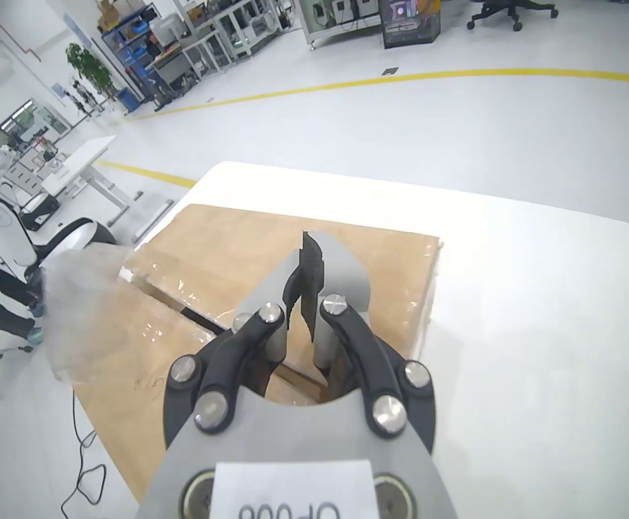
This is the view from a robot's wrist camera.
**How far away does the spot at pixel x=481, y=178 sit from the point where this was shot?**
about 41.3 inches

**distance from camera to the white label near x=292, y=487?**
about 1.8 inches

**I'm checking: the spot at pixel x=143, y=439 further than 4 inches from the camera?**
yep

**What's the camera depth reading for the spot at pixel x=118, y=215?**
about 90.5 inches

**Given the spot at pixel x=117, y=402 and the spot at pixel x=398, y=73, return the one closer to the camera.**
the spot at pixel x=117, y=402

**which one is more distant the spot at pixel x=189, y=275 or the spot at pixel x=264, y=42**
the spot at pixel x=264, y=42

